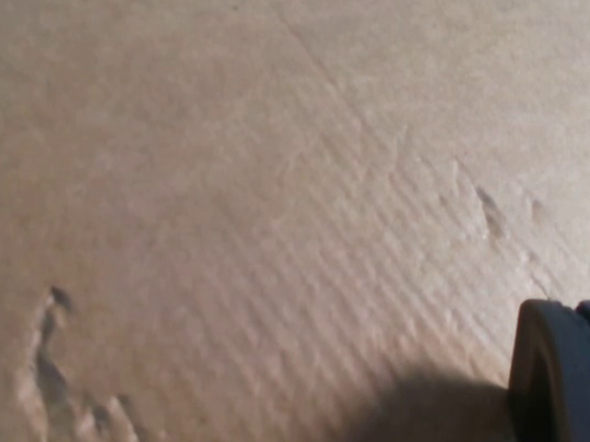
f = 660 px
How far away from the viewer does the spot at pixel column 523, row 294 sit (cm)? 13.3 cm.
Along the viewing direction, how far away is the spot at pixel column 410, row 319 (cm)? 11.9 cm.
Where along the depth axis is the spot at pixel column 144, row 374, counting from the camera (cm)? 9.6 cm.
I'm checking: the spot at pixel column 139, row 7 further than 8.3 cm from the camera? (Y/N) Y.
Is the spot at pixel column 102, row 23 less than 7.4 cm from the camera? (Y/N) N.
